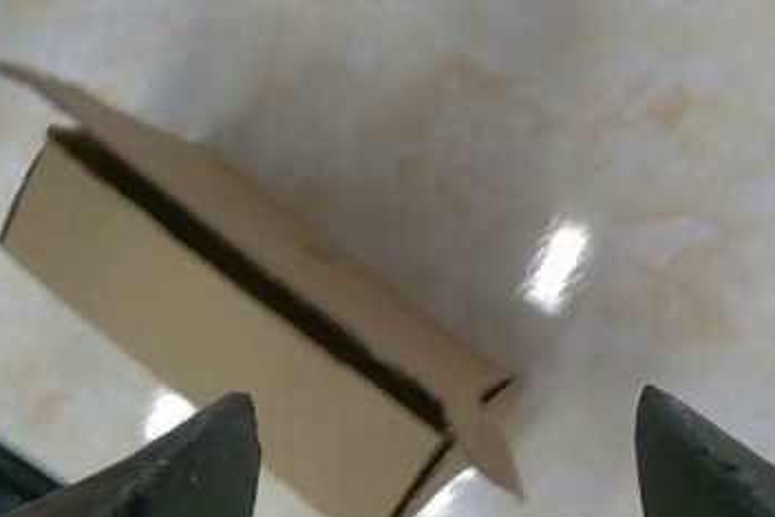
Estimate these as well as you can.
- the box at 133,222 left/right of gripper: left
- the box at 133,222 camera distance: 11.6 inches
